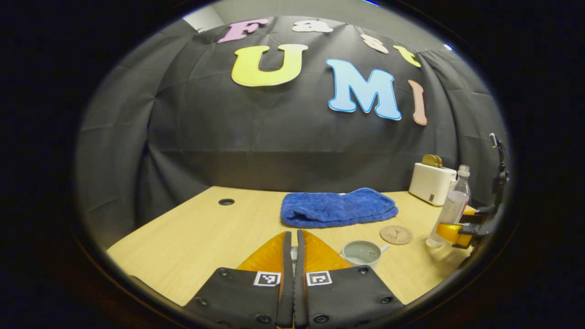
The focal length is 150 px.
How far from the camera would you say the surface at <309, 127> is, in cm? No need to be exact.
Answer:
55
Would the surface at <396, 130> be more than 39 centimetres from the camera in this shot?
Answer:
Yes.
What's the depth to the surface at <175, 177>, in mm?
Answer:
543
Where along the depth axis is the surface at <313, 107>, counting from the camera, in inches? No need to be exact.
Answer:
21
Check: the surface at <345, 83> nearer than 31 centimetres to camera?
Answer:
No.
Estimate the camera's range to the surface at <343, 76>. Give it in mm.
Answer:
505
